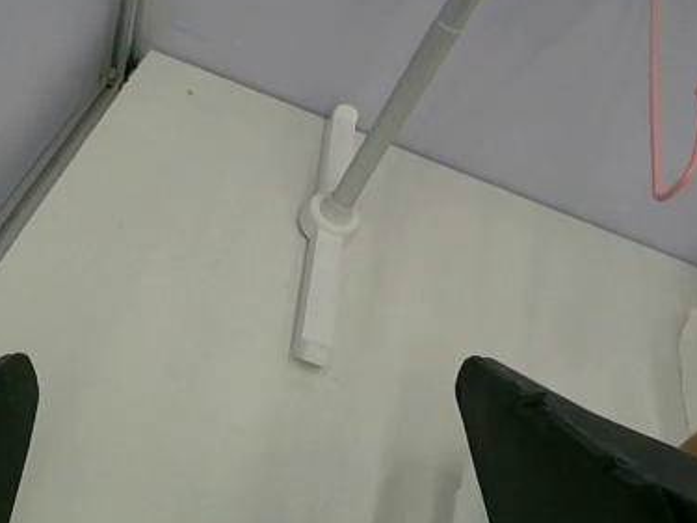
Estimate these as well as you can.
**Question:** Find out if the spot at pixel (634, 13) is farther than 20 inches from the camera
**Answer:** Yes

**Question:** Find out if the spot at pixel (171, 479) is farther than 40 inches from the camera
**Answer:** No

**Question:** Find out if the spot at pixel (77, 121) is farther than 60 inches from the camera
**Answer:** No

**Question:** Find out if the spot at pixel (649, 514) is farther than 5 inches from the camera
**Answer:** No

